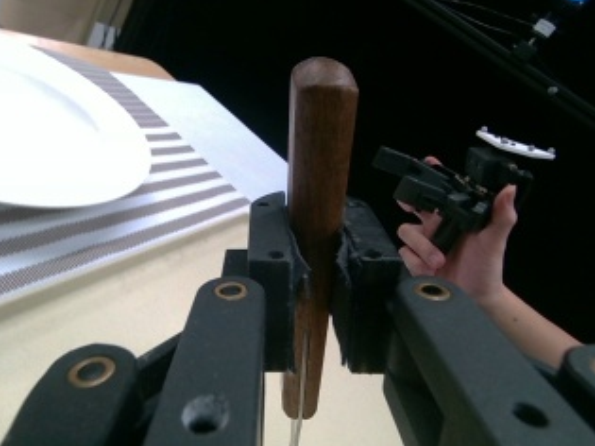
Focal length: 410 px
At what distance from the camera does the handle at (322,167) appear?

8.6 centimetres.

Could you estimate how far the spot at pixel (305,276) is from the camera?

8.7 centimetres.

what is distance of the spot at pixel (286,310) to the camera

8.1 centimetres.

